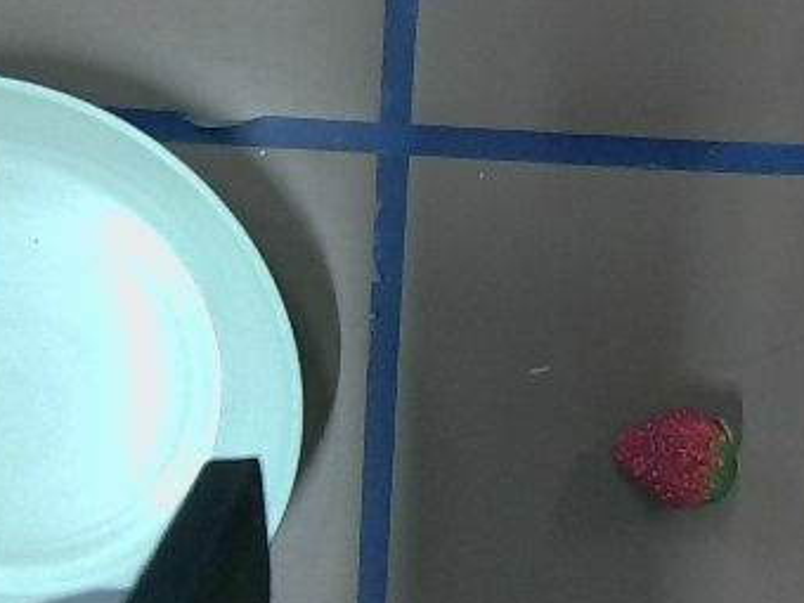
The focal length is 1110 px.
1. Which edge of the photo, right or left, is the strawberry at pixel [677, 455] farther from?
Left.
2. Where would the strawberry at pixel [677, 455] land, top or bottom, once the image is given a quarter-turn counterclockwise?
Top.
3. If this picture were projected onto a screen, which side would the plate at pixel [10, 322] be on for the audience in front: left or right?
Left.
